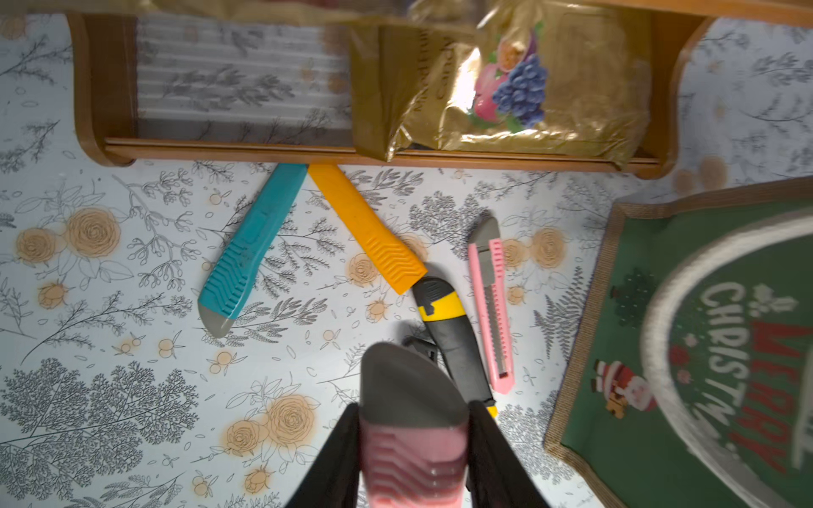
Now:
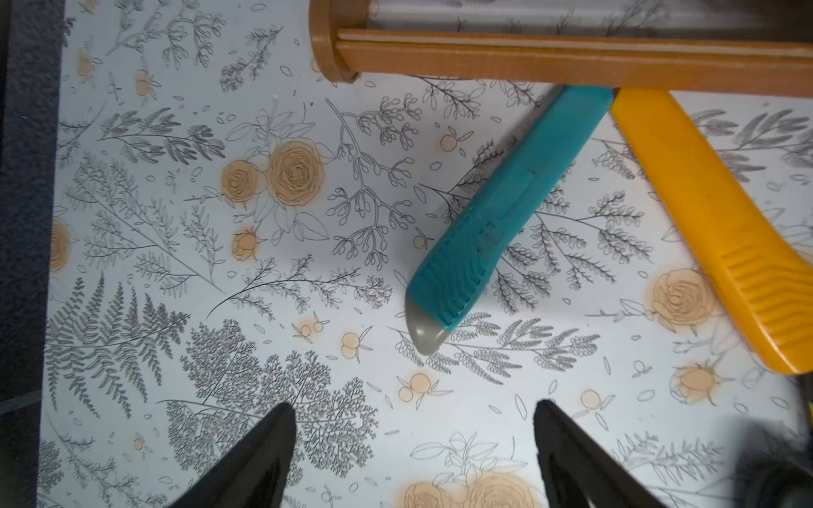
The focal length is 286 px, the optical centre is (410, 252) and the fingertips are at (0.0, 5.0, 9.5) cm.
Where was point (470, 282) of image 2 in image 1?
[238, 285]
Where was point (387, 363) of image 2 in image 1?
[197, 352]
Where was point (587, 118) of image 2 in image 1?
[293, 180]
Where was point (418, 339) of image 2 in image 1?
[212, 330]
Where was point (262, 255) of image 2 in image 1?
[72, 300]
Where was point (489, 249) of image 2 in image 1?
[247, 263]
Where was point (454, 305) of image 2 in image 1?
[231, 301]
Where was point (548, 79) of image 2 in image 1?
[268, 160]
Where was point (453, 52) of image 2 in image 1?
[194, 152]
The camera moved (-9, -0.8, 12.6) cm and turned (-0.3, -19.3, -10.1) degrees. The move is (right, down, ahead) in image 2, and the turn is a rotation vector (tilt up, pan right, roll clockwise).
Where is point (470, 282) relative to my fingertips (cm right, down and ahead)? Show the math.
Match in image 1: (238, 285)
Lens distortion: small
Without the rotation = (238, 285) rotated by (0.3, 19.3, 10.1) degrees = (348, 260)
Disparity in x = 348 - 470 = -122 px
Pixels from centre = 348 - 410 = -62 px
Depth = (focal length * move right - pixels from centre * move ahead) / disparity = (286 * (-9) - (-62) * 12.6) / (-122) = (-2574 - (-781.2)) / (-122) = -1792.8 / (-122) = 14.7 cm
Right of the camera = (x - centre x) * depth / focal length = (470 - 410) * 14.7 / 286 = 3.1 cm
Down from the camera = (y - centre y) * depth / focal length = (282 - 252) * 14.7 / 286 = 1.5 cm
Offset = (right, down, depth) - fingertips = (3.1, 1.5, 14.7) - (0.0, 5.0, 9.5) = (3.1, -3.5, 5.2) cm
Is that point where the fingertips would close? no
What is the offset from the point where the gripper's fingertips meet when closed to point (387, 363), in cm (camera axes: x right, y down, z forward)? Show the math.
Match in image 1: (197, 352)
Lens distortion: small
Without the rotation = (197, 352) rotated by (0.3, 19.3, 10.1) degrees = (309, 309)
Disparity in x = 309 - 387 = -78 px
Pixels from centre = 309 - 410 = -101 px
Depth = (focal length * move right - pixels from centre * move ahead) / disparity = (286 * (-9) - (-101) * 12.6) / (-78) = (-2574 - (-1272.6)) / (-78) = -1301.4 / (-78) = 16.7 cm
Right of the camera: about -1.4 cm
Down from the camera: about 6.1 cm
Offset = (right, down, depth) - fingertips = (-1.4, 6.1, 16.7) - (0.0, 5.0, 9.5) = (-1.4, 1.1, 7.2) cm
Is that point where the fingertips would close? no
